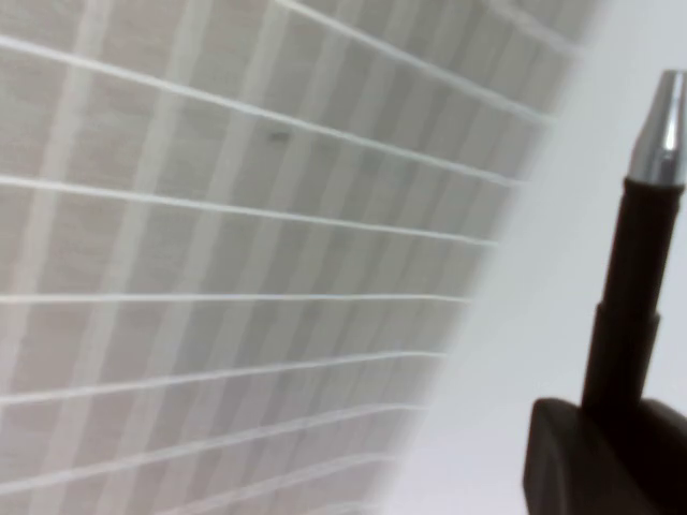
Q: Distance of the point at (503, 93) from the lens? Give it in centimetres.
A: 46.5
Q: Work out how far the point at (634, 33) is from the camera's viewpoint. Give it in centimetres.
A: 40.8
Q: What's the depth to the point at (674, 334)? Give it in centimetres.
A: 40.1
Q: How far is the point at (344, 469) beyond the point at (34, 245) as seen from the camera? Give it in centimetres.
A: 28.9
